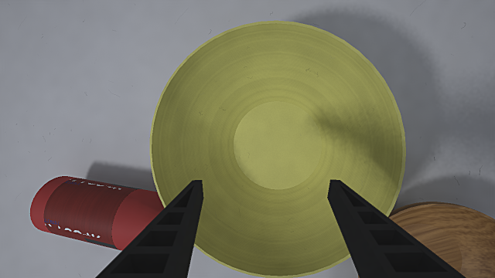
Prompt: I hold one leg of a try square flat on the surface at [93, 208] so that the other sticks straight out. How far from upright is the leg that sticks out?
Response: 30 degrees

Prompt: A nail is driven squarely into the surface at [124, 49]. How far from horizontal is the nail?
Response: 90 degrees

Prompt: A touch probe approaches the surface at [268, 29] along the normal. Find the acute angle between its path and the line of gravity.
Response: 75 degrees

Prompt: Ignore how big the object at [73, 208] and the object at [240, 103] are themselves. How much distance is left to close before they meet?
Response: 1.7 centimeters

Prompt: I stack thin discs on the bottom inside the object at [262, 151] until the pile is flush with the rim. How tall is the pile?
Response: 5.9 centimeters

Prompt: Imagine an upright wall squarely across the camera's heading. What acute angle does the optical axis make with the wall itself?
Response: 14 degrees

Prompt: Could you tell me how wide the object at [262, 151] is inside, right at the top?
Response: 15.0 centimeters

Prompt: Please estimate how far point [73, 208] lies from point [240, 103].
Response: 15.9 centimeters

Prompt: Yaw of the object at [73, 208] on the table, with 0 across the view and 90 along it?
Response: 6 degrees

